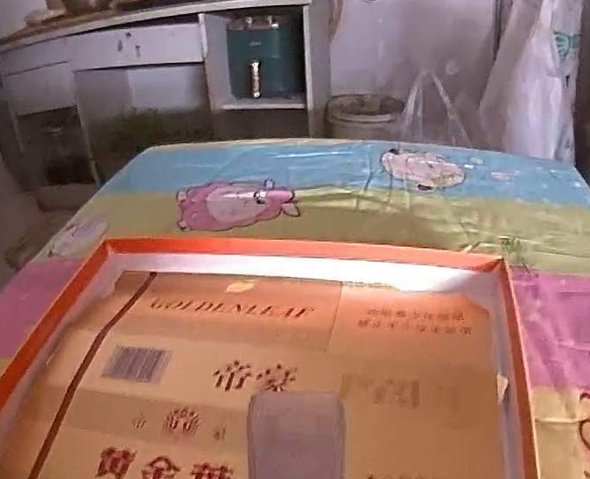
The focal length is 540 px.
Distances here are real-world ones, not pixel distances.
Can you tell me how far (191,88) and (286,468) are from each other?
2033mm

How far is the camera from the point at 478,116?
5.066 feet

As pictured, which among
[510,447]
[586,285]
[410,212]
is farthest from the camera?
[410,212]

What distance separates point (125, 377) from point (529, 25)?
1.38 m

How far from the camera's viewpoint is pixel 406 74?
6.610 ft

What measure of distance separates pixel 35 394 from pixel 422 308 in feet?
0.85

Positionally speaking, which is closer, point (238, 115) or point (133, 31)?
point (133, 31)

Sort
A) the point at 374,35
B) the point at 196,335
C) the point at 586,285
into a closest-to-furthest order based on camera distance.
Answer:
1. the point at 196,335
2. the point at 586,285
3. the point at 374,35

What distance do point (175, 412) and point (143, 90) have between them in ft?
6.48

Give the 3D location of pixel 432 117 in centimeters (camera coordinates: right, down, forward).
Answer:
(33.3, -31.2, 129.1)

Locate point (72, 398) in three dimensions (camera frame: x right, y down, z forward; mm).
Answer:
(-136, 91, 299)

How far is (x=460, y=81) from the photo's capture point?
197.6cm

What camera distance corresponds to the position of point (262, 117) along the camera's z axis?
6.004ft

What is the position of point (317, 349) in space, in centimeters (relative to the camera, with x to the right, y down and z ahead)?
(1.3, 6.6, 32.2)

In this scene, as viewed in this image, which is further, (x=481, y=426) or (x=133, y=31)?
(x=133, y=31)

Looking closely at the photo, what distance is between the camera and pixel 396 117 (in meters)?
1.80

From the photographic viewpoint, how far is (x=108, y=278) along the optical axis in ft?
1.33

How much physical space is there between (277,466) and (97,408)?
0.22 metres

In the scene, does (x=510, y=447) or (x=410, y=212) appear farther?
(x=410, y=212)

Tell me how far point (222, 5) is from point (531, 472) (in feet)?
5.23

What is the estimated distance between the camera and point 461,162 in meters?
0.58

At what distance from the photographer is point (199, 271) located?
0.41m

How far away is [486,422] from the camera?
26.7 centimetres
